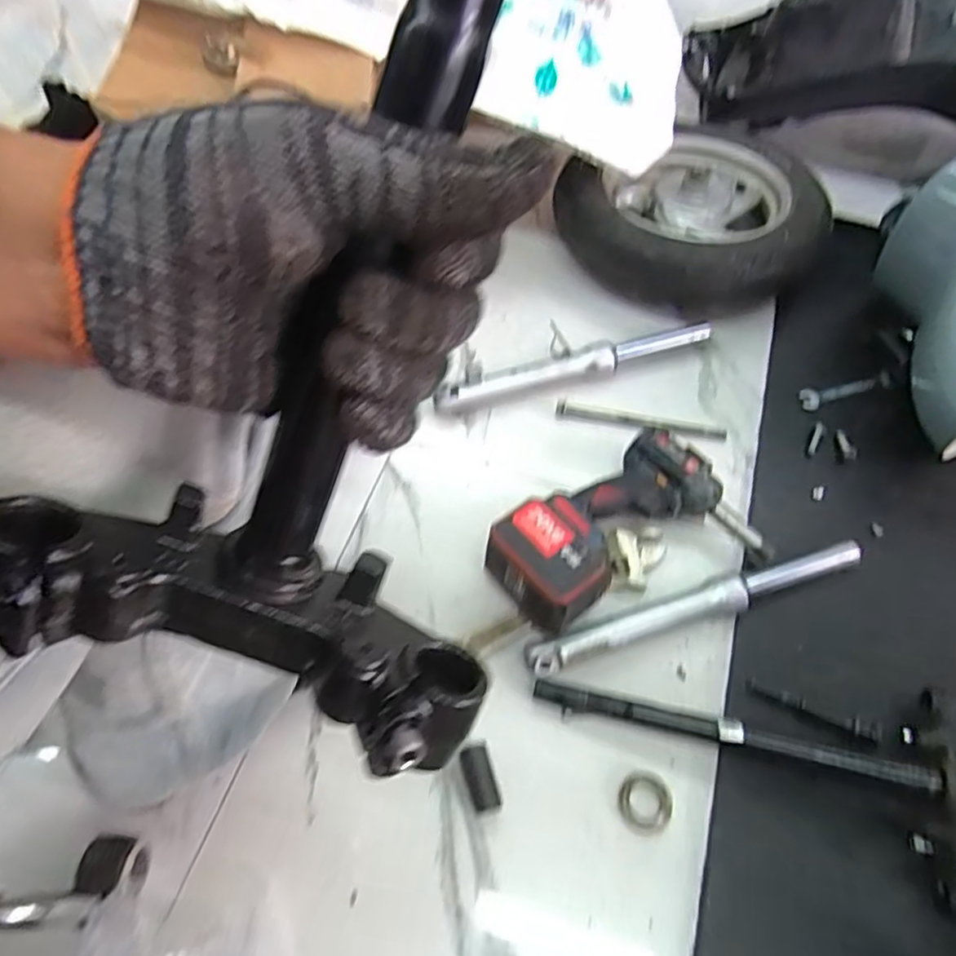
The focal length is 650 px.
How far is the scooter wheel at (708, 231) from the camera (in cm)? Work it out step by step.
Edge pixels: (553, 215), (832, 215)
Physical size across the line of sight ≈ 41.6 cm
Apparent size = 832 − 553 = 279 px
Depth = focal length × physical size ÷ apparent size = 650 × 41.6 ÷ 279 = 96.9 cm
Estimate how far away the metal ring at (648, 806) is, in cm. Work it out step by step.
Edge pixels: (644, 771), (644, 833)
Physical size across the line of sight ≈ 5.8 cm
Apparent size = 833 − 771 = 62 px
Depth = focal length × physical size ÷ apparent size = 650 × 5.8 ÷ 62 = 60.8 cm
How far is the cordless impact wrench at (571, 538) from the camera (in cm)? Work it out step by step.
Edge pixels: (516, 608), (722, 485)
Physical size across the line of sight ≈ 25.6 cm
Apparent size = √((722 − 516)² + (608 − 485)²) = 240 px
Depth = focal length × physical size ÷ apparent size = 650 × 25.6 ÷ 240 = 69.3 cm
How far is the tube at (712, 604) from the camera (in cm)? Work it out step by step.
Edge pixels: (526, 661), (860, 552)
Physical size across the line of sight ≈ 37.1 cm
Apparent size = √((860 − 526)² + (661 − 552)²) = 351 px
Depth = focal length × physical size ÷ apparent size = 650 × 37.1 ÷ 351 = 68.7 cm
